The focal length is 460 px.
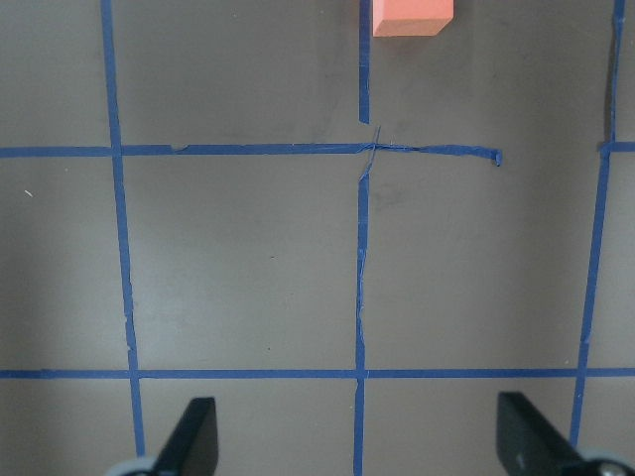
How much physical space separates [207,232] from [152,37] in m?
0.193

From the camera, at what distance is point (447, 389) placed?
1.642 feet

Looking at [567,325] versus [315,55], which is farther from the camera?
[567,325]

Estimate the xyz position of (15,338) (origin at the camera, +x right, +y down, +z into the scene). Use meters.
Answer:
(-0.327, 0.107, 0.494)

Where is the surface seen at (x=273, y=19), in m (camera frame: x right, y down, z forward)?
(-0.042, -0.207, 0.431)

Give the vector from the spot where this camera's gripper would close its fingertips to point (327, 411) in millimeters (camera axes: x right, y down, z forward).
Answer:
(-2, 131, 346)

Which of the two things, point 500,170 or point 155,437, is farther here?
point 155,437

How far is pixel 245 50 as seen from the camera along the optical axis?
43.6 cm

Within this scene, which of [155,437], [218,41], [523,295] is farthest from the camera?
[155,437]

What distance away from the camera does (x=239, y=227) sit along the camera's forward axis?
469 mm

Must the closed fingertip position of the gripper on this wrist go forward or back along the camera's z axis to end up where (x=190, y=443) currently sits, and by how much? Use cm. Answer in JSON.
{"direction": "back", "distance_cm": 4.3}

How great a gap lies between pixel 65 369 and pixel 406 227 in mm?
396

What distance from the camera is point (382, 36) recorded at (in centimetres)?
43.3

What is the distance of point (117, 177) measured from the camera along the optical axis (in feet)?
1.510

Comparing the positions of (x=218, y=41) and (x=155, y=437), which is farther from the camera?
(x=155, y=437)

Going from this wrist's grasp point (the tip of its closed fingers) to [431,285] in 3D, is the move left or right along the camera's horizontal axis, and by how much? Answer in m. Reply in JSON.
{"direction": "right", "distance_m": 0.105}

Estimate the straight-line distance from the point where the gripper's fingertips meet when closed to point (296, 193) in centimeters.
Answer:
32.1

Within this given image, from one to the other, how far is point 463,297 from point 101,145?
0.398 metres

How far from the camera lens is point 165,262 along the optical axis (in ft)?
1.564

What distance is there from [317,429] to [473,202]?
0.298 m

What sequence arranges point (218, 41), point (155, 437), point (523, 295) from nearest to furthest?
point (218, 41), point (523, 295), point (155, 437)

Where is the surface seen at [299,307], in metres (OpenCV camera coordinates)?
(-0.021, 0.072, 0.485)

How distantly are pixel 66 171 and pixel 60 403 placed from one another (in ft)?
0.842

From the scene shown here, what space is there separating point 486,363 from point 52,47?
0.541 meters

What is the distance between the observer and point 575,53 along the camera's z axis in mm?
434

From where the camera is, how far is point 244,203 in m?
0.464

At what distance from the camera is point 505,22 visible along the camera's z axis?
429 millimetres
